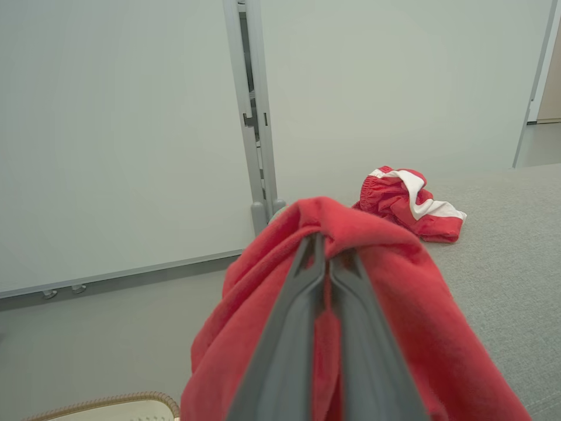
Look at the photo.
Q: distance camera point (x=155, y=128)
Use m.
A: 0.780 metres.
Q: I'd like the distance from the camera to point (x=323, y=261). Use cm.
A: 8.8 centimetres.
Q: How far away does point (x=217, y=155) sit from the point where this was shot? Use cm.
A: 83.2 centimetres.
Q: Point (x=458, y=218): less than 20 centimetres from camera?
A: No.
